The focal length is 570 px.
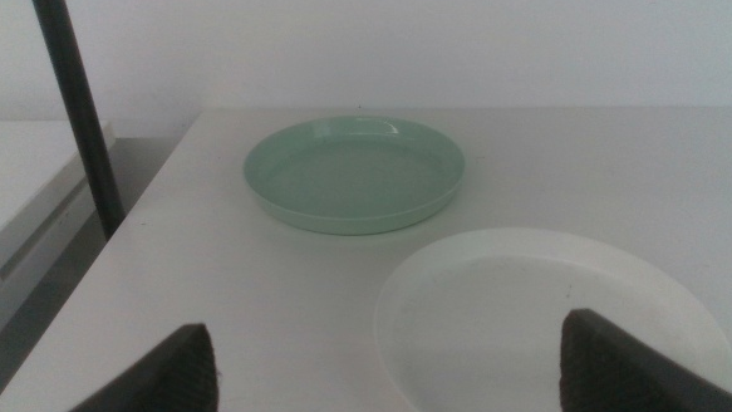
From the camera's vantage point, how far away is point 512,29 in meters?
0.594

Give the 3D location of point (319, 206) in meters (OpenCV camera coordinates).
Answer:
(-0.038, 0.001, 0.469)

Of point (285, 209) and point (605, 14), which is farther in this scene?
point (605, 14)

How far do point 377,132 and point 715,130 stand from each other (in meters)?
0.348

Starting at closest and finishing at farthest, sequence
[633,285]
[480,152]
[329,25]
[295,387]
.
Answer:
1. [295,387]
2. [633,285]
3. [480,152]
4. [329,25]

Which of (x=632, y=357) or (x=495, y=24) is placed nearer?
(x=632, y=357)

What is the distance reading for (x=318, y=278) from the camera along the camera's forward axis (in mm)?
394

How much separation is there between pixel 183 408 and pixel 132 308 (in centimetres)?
29.8

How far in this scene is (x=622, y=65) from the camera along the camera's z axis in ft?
1.985

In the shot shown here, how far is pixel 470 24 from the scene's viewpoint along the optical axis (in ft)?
1.951

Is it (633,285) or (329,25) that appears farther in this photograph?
(329,25)

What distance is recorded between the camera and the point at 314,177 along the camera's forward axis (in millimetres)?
512

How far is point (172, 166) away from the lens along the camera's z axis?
1.791 ft

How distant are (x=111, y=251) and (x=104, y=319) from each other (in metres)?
0.078

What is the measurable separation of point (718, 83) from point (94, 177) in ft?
2.033

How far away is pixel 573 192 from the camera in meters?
0.480

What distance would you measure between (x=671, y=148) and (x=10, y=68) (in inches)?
27.53

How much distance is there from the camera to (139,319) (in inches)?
14.27

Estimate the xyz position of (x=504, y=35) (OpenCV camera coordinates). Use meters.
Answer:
(0.145, -0.178, 0.598)

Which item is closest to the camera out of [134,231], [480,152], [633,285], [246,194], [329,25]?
[633,285]

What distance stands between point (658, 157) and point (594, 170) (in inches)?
2.85

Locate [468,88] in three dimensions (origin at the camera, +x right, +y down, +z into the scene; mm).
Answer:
(114, -130, 628)

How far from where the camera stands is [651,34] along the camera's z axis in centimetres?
58.8
